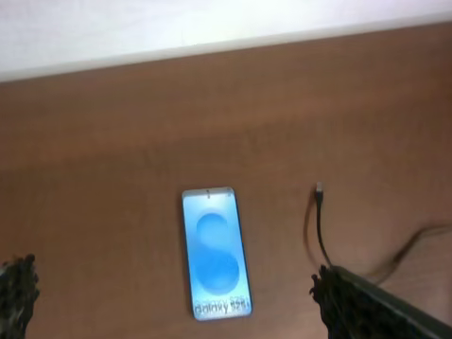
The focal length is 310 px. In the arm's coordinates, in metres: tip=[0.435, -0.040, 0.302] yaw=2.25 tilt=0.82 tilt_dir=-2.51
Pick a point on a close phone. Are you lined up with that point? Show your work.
Close phone: at (220, 293)
Where the gripper would land if lowered straight down: (168, 285)
Offset right in the picture ≈ 0.065 m
Offset up in the picture ≈ -0.009 m
Picture right, in the arm's axes = (cos(yaw), sin(yaw)) = (cos(2.25), sin(2.25)) = (-0.628, 0.778)
Picture up, in the arm's axes = (-sin(yaw), cos(yaw)) = (-0.778, -0.628)
Move = offset right * picture right + offset up * picture up = 0.065 * (-0.628, 0.778) + (-0.009) * (-0.778, -0.628) = (-0.034, 0.056) m
Target = tip + move = (0.435, -0.040) + (-0.034, 0.056) = (0.401, 0.016) m
Distance to move = sqrt((-0.034)^2 + 0.056^2) = 0.066 m
Lined up (within 0.02 m)? 0.066 >= 0.02, so no
